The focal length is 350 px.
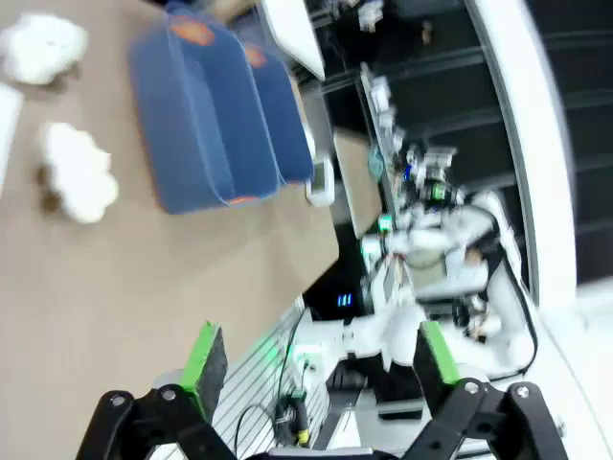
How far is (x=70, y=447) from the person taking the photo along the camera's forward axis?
22.6cm

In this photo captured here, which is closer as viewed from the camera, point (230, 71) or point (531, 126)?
point (230, 71)

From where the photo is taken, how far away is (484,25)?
3046 mm

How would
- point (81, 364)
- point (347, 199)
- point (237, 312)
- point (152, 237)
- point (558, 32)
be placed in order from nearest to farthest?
1. point (81, 364)
2. point (152, 237)
3. point (237, 312)
4. point (347, 199)
5. point (558, 32)

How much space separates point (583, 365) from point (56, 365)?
3.608m

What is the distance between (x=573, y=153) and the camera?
9.856 feet

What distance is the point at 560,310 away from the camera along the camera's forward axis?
10.797 ft

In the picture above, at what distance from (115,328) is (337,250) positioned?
0.864 m

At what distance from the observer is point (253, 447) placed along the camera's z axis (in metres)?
0.728

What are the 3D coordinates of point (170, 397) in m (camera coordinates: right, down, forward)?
(-0.041, 0.049, 0.092)

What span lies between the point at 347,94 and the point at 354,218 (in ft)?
6.388

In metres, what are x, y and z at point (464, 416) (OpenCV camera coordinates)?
(0.043, 0.049, 0.078)

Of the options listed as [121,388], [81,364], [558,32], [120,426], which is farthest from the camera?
[558,32]

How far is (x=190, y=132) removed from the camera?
1.234 ft

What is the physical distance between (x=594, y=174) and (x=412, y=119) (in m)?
2.307

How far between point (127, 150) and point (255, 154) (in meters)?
0.231

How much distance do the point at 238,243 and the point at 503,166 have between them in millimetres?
3787

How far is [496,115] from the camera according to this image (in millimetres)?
3322

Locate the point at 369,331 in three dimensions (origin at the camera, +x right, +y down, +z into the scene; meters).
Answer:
(0.183, 0.275, 0.960)

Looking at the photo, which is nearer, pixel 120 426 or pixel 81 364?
pixel 120 426

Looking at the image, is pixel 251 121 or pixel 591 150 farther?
pixel 591 150

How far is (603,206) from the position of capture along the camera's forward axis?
9.710 feet

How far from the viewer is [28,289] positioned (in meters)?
0.240
